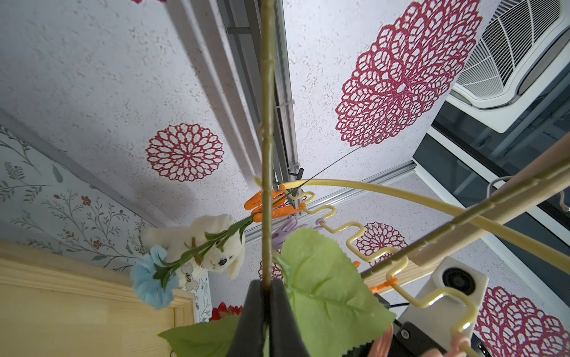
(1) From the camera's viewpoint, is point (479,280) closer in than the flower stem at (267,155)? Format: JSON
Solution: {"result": false}
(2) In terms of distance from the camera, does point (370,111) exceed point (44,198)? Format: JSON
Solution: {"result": true}
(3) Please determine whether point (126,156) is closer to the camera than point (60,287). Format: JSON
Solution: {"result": false}
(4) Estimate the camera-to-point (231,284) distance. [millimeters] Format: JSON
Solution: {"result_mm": 762}
